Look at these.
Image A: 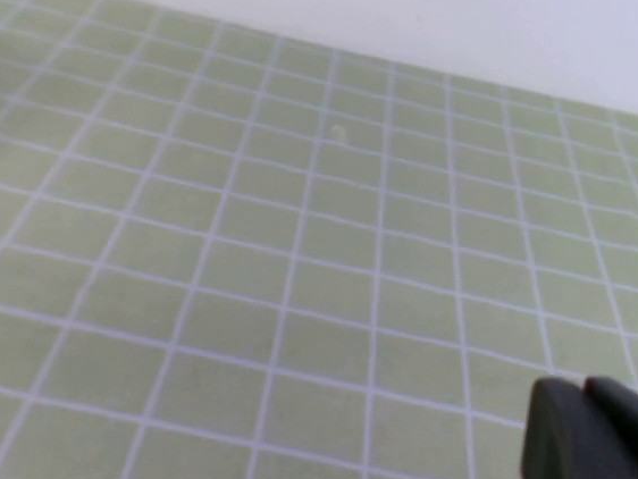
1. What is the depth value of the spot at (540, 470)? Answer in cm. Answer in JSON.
{"answer_cm": 10.9}
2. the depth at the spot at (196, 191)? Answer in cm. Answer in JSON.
{"answer_cm": 41.1}
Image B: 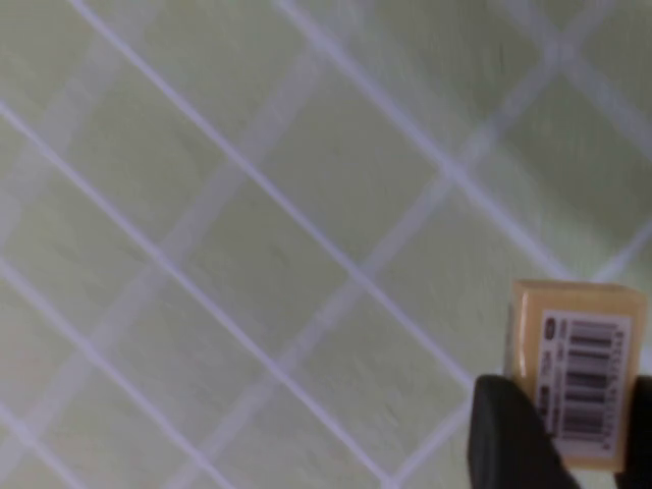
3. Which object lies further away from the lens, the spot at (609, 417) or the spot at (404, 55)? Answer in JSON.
{"answer": "spot at (404, 55)"}
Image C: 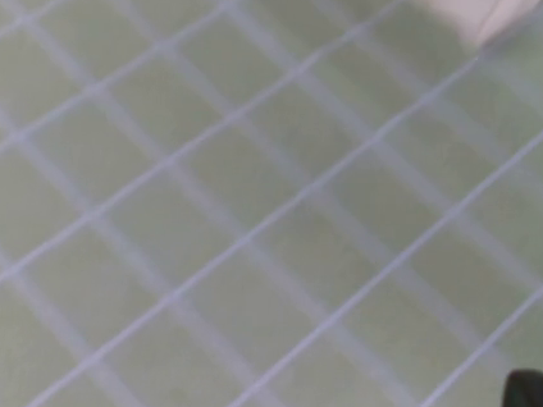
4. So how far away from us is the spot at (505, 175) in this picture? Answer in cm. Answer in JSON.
{"answer_cm": 35.7}
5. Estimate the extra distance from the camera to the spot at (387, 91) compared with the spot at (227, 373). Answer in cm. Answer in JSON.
{"answer_cm": 7.0}
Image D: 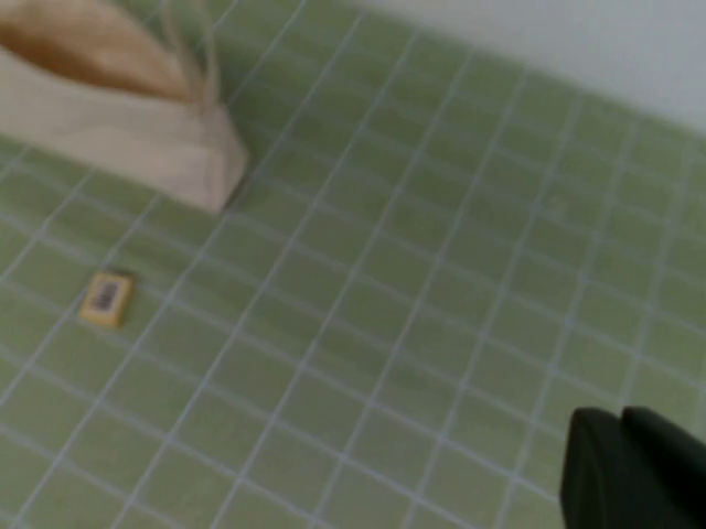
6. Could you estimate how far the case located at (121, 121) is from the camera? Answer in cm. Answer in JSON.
{"answer_cm": 39.8}
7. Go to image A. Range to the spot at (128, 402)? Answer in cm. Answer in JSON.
{"answer_cm": 30.0}
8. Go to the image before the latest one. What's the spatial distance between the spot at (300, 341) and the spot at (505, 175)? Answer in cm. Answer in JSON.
{"answer_cm": 12.6}
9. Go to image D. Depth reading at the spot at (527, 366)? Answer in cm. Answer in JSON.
{"answer_cm": 44.5}
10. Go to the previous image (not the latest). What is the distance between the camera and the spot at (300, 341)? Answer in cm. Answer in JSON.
{"answer_cm": 30.8}
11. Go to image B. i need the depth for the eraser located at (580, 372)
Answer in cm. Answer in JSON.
{"answer_cm": 11.1}
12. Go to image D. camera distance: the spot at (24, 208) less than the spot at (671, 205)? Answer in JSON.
{"answer": true}
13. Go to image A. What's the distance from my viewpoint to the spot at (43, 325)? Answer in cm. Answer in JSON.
{"answer_cm": 31.8}
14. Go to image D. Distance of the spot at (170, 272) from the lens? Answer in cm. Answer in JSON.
{"answer_cm": 44.3}
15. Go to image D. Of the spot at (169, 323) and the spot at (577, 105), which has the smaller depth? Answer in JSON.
{"answer": "spot at (169, 323)"}
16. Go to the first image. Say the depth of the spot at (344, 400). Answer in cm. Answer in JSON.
{"answer_cm": 32.7}
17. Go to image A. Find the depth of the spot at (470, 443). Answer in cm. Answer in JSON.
{"answer_cm": 32.5}
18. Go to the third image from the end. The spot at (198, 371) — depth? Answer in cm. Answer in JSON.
{"answer_cm": 20.0}
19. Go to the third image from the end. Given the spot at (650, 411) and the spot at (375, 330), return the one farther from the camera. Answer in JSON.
{"answer": "spot at (375, 330)"}
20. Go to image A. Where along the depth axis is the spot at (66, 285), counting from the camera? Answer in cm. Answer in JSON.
{"answer_cm": 33.8}
